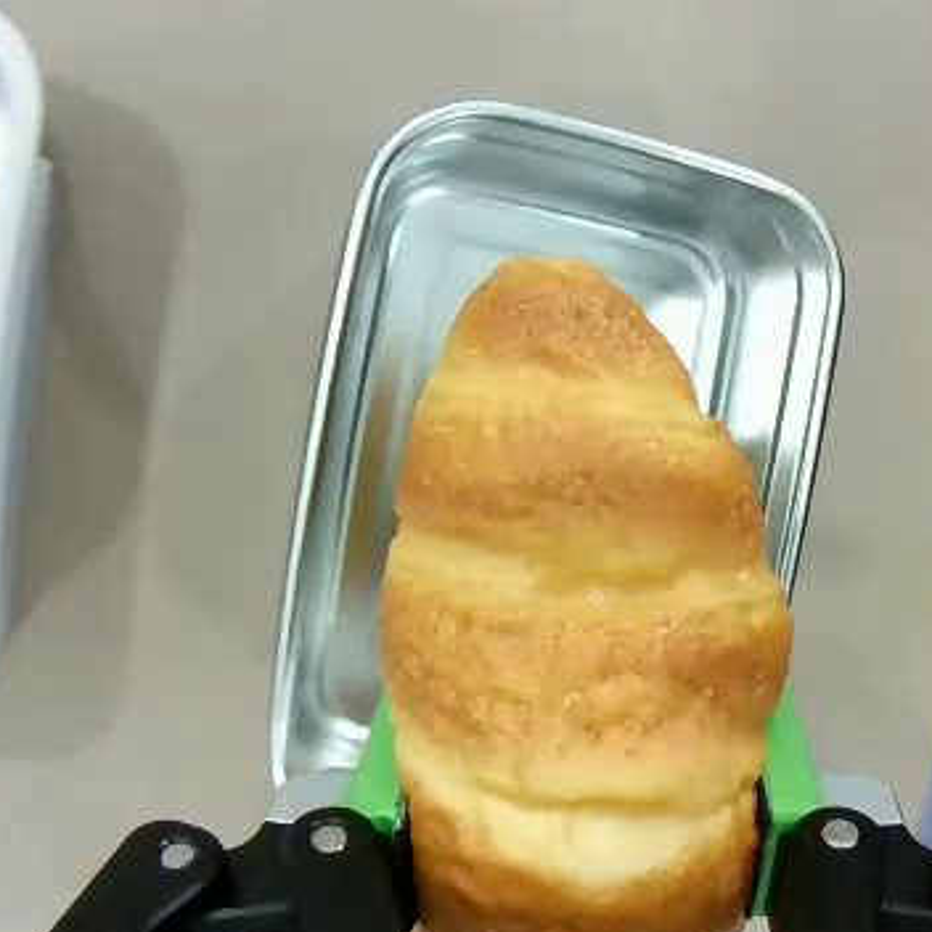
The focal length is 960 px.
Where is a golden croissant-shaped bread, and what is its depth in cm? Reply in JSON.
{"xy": [583, 607], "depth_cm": 10.2}
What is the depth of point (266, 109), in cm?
25.0
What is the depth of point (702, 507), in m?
0.108
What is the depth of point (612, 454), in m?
0.105
